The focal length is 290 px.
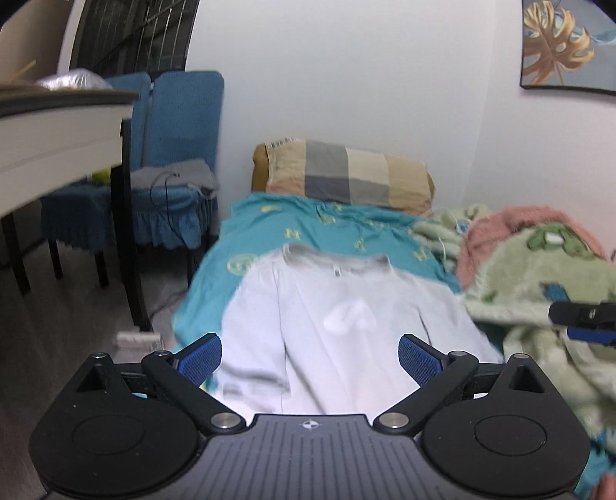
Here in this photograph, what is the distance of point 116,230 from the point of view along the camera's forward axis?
0.704 meters

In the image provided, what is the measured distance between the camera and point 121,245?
2.405 ft

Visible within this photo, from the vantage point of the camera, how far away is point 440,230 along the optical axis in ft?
2.694

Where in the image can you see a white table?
[58,135]

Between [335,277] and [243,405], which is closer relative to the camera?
[243,405]

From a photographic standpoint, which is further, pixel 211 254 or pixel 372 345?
pixel 211 254

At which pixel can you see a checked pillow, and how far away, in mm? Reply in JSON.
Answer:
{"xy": [347, 177], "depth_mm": 1069}

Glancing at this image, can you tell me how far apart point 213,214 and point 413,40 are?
1367mm

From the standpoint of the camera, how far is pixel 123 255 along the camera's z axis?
751 mm

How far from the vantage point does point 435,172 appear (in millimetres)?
1335

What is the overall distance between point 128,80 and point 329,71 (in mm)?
989

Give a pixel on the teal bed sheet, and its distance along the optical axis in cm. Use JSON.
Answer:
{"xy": [308, 235], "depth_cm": 77.0}

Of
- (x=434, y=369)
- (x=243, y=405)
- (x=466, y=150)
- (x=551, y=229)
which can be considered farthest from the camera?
(x=466, y=150)

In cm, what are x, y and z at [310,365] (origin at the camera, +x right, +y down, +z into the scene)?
(-0.3, 12.8, 35.1)

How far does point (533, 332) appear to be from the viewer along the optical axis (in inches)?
15.72

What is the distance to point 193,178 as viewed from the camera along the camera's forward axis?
3.416ft

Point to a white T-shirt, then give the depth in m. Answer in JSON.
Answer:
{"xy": [339, 331], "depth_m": 0.425}

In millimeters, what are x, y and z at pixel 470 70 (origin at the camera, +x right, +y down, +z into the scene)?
(831, -1030, 1077)

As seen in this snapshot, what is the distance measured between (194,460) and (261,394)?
26.1cm

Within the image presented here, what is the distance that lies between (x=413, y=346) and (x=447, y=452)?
0.078 m

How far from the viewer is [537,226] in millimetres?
529
